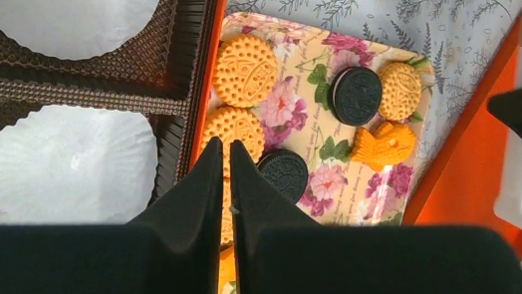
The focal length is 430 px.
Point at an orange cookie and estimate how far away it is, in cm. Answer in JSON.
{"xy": [248, 64], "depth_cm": 28.3}
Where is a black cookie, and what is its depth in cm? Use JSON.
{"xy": [357, 86], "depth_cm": 32.8}
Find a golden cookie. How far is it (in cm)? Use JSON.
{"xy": [400, 77], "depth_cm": 34.9}
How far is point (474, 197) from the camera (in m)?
0.449
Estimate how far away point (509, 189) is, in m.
0.314
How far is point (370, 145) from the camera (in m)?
0.345
